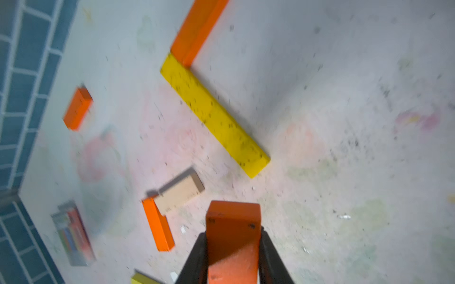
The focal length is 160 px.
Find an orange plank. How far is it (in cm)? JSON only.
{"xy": [158, 223], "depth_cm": 27.0}
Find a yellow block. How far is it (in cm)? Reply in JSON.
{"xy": [240, 146], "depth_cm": 18.5}
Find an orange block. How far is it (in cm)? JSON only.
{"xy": [233, 219], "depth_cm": 7.8}
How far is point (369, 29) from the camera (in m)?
0.136
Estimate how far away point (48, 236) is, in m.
0.517
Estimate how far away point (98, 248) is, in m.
0.406
